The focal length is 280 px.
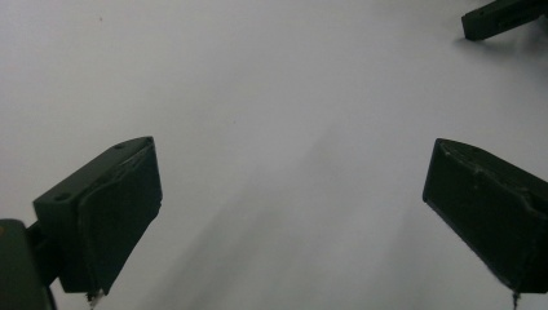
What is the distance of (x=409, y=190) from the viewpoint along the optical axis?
0.510 feet

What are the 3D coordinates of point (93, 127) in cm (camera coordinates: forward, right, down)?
(16.2, -10.5, -1.6)

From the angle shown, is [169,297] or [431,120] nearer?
[169,297]

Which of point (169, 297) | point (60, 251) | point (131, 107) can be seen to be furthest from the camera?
point (131, 107)

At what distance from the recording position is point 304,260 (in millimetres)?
136

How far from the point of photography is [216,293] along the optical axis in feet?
0.418

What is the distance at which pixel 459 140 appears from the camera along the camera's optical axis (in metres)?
0.173

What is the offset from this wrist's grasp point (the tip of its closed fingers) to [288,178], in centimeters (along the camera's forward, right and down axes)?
(4.7, 0.3, 1.8)

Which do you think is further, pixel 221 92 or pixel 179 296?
pixel 221 92

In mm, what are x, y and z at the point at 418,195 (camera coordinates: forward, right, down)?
(154, 80, 22)

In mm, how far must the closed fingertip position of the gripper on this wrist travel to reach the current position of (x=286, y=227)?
54

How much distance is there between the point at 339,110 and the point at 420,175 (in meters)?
0.061

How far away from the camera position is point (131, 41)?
0.640ft

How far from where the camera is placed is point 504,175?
0.067m

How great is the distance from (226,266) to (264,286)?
0.020 m

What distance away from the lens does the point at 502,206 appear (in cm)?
6.5

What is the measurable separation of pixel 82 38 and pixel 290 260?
203mm

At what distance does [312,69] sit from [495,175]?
14.3 centimetres

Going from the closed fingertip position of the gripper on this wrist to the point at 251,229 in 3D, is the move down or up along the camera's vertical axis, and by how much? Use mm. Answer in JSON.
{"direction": "down", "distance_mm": 42}

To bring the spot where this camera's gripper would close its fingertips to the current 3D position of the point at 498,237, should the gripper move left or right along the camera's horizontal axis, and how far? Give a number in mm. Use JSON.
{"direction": "right", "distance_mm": 49}

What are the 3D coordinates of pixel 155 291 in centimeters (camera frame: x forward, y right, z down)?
(12.6, -5.4, 6.2)

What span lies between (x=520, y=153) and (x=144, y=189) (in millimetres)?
211

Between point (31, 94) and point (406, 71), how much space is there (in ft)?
0.797

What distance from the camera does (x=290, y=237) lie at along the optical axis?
0.140 metres

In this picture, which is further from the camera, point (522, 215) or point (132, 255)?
point (132, 255)

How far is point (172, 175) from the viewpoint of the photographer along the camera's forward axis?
0.152 metres

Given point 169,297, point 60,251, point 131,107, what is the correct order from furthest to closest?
point 131,107 > point 169,297 > point 60,251
